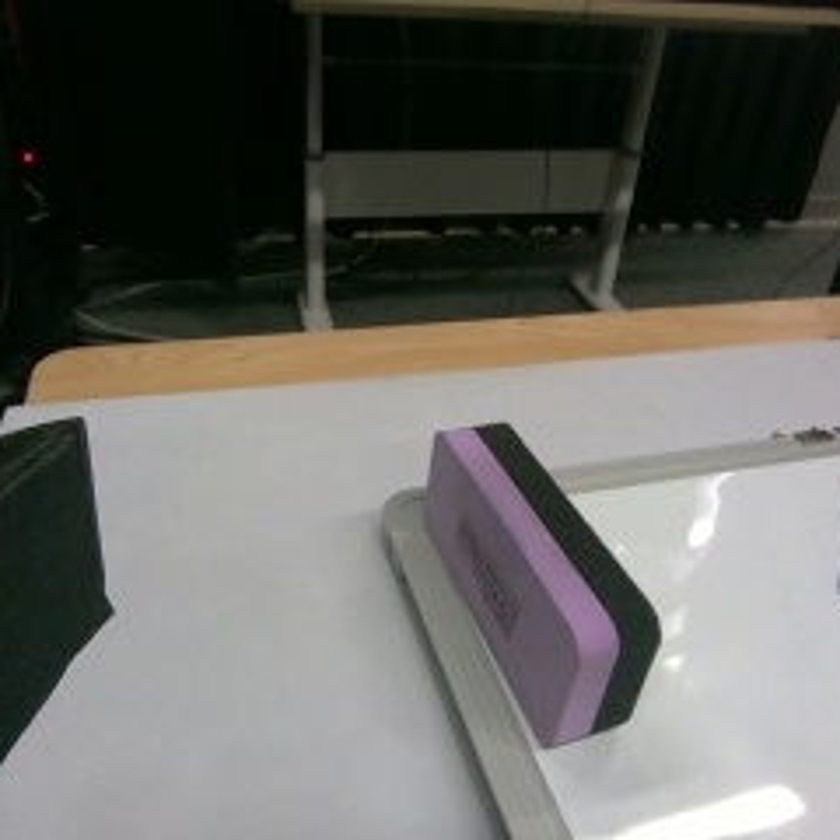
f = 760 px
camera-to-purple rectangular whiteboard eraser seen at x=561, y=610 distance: 21.1 centimeters
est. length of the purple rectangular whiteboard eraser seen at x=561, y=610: 10.9 centimeters
